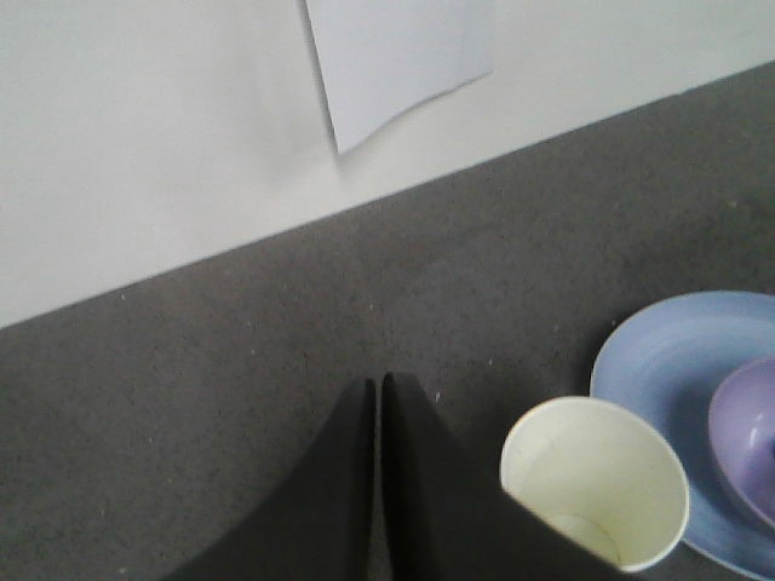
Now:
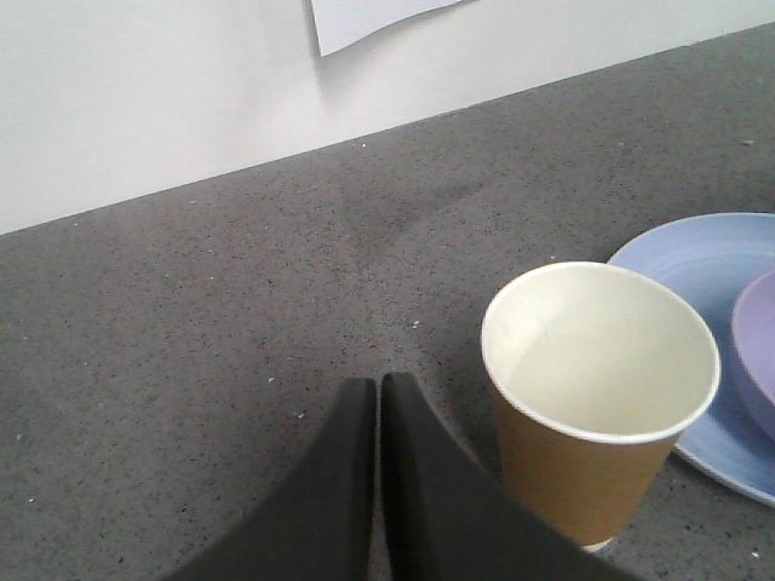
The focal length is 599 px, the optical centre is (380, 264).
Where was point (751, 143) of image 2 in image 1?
[735, 205]
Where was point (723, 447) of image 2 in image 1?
[703, 521]
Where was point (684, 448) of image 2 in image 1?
hidden
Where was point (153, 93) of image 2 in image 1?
[187, 181]
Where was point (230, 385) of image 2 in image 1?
[280, 463]
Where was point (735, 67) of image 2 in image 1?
[722, 118]
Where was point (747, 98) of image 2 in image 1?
[733, 154]
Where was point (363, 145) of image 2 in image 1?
[379, 210]
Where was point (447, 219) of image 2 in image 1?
[460, 289]
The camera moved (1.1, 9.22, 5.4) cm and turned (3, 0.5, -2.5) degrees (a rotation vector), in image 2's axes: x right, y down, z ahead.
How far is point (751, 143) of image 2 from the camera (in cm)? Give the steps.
In image 1: (735, 205)
Lens distortion: small
With the camera's turn undone = (735, 205) rotated by (-3, -0.5, 2.5) degrees = (728, 252)
Parallax in y = 252 - 143 = 109 px
Pixels from centre = 252 - 264 = -12 px
Depth = (focal length · move down - pixels from centre · move ahead) / parallax = (599 · 9.22 - (-12) · 5.4) / 109 = (5522.78 - (-64.8)) / 109 = 5587.58 / 109 = 51.3 cm
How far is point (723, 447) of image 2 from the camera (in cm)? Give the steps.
In image 1: (703, 521)
Lens distortion: small
With the camera's turn undone = (703, 521) rotated by (-3, -0.5, 2.5) degrees = (692, 572)
Parallax in y = 572 - 447 = 125 px
Pixels from centre = 572 - 264 = 308 px
Depth = (focal length · move down - pixels from centre · move ahead) / parallax = (599 · 9.22 - 308 · 5.4) / 125 = (5522.78 - 1663.2) / 125 = 3859.58 / 125 = 30.9 cm
